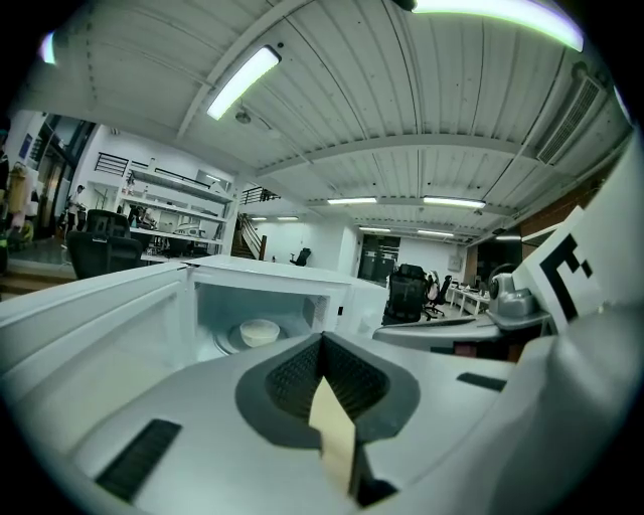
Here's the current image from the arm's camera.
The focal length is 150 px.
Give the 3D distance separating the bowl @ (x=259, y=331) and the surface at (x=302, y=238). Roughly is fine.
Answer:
499 cm
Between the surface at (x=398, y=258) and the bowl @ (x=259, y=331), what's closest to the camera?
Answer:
It looks like the bowl @ (x=259, y=331) is nearer.
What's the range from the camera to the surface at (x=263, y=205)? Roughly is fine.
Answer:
It's roughly 529 cm from the lens.
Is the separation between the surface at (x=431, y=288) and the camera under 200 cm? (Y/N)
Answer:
N
